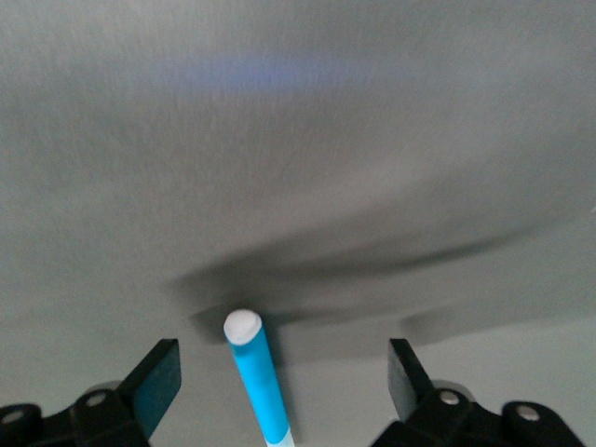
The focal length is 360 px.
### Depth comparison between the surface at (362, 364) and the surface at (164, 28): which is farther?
the surface at (362, 364)

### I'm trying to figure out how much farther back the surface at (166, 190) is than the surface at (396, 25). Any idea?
1.0 inches

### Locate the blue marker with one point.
(258, 386)

